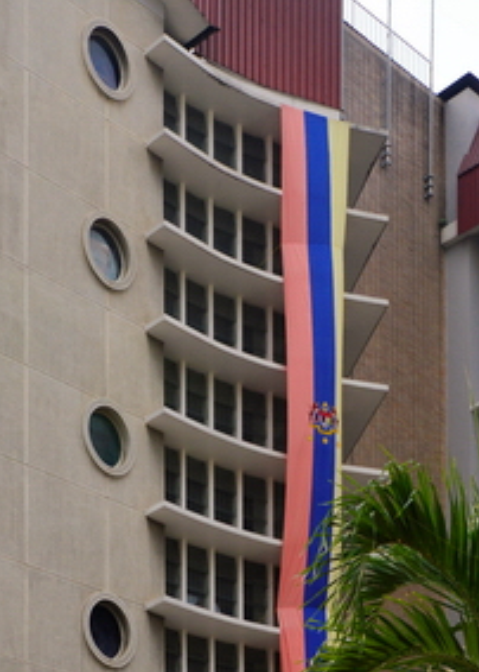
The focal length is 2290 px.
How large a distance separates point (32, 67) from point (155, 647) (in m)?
14.3

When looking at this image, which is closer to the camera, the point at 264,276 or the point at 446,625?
the point at 446,625

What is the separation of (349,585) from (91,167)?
37420 millimetres

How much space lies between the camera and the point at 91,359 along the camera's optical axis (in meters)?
55.3

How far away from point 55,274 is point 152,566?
757 cm

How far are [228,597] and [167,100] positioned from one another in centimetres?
1314

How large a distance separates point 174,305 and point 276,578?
768 cm

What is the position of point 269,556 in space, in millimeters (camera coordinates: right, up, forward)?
(775, -5765, 59794)

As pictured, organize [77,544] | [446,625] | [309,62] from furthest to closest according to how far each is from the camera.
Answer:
[309,62], [77,544], [446,625]

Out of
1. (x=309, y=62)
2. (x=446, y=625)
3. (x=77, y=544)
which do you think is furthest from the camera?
(x=309, y=62)

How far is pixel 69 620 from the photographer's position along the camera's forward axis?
52.9 m

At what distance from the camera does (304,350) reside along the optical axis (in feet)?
199

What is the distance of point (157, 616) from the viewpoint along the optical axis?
55.8 metres

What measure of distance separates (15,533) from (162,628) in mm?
6141

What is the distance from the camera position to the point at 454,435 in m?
71.8

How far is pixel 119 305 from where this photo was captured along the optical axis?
56.6m

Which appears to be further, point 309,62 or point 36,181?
point 309,62

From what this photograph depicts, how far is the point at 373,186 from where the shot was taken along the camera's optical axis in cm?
7206

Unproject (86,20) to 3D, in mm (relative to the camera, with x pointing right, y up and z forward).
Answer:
(-3822, 7877, 57424)

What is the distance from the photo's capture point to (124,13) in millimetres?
58848

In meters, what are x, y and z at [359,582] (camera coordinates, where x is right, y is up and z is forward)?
(1.05, -2.16, 20.00)

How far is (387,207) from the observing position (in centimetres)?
7248

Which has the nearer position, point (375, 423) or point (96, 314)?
point (96, 314)
